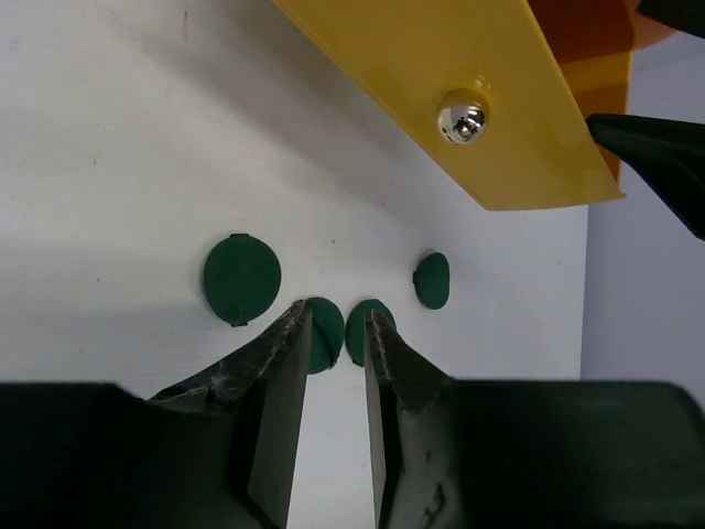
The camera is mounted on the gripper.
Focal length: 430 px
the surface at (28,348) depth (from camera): 0.19 m
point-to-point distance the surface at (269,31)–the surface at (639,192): 0.71 m
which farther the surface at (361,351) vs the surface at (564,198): the surface at (361,351)
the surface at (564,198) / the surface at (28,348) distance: 0.28 m
